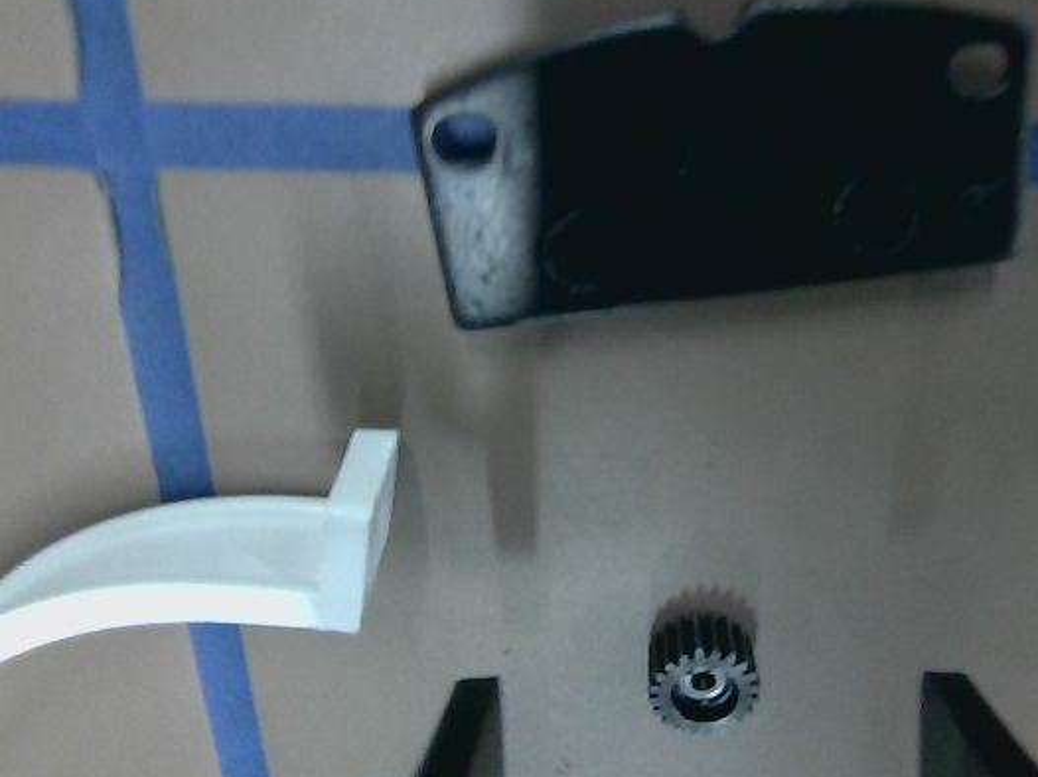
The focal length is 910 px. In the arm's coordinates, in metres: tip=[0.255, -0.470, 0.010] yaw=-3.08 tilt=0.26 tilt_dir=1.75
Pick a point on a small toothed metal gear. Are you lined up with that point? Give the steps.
Small toothed metal gear: at (705, 659)
Spot straight below the gripper: (699, 659)
Gap right in the picture ~ 0.001 m
Gap up in the picture ~ 0.000 m
Picture right, in the arm's axes = (cos(yaw), sin(yaw)) = (cos(-3.08), sin(-3.08)) = (-0.998, -0.062)
Picture up, in the arm's axes = (-sin(yaw), cos(yaw)) = (0.062, -0.998)
Move = gap right * picture right + gap up * picture up = 0.001 * (-0.998, -0.062) + 0.000 * (0.062, -0.998) = (-0.001, 0.000) m
Target = tip + move = (0.255, -0.470) + (-0.001, 0.000) = (0.254, -0.470) m
Length of the move = sqrt((-0.001)**2 + 0.000**2) = 0.001 m
Lined up (within 0.02 m)? 0.001 < 0.02, so yes
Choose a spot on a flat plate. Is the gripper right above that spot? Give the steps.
Flat plate: at (721, 154)
Spot straight below the gripper: (699, 659)
Gap right in the picture ~ 0.003 m
Gap up in the picture ~ 0.094 m
Picture right, in the arm's axes = (cos(yaw), sin(yaw)) = (cos(-3.08), sin(-3.08)) = (-0.998, -0.062)
Picture up, in the arm's axes = (-sin(yaw), cos(yaw)) = (0.062, -0.998)
Move = gap right * picture right + gap up * picture up = 0.003 * (-0.998, -0.062) + 0.094 * (0.062, -0.998) = (0.003, -0.094) m
Target = tip + move = (0.255, -0.470) + (0.003, -0.094) = (0.258, -0.564) m
Length of the move = sqrt(0.003**2 + (-0.094)**2) = 0.094 m
Lined up (within 0.02 m)? 0.094 >= 0.02, so no
